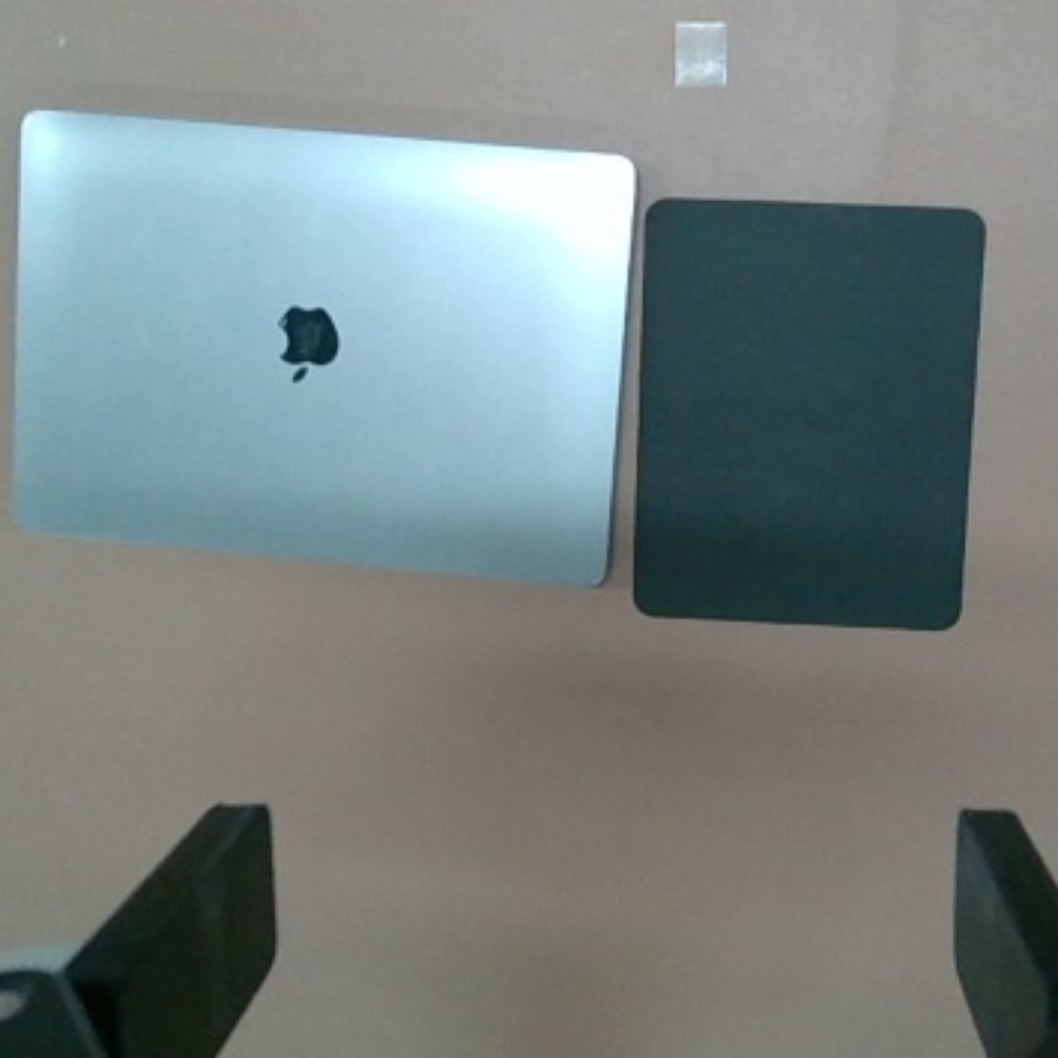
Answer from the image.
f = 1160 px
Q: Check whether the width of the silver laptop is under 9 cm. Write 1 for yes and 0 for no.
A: 0
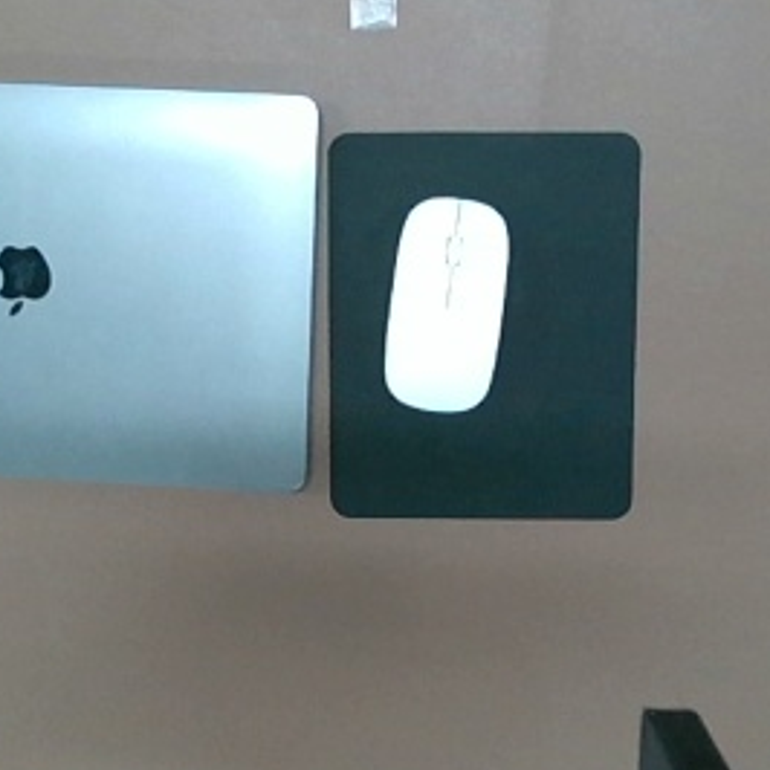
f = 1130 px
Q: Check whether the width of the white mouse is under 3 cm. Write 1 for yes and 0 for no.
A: 0
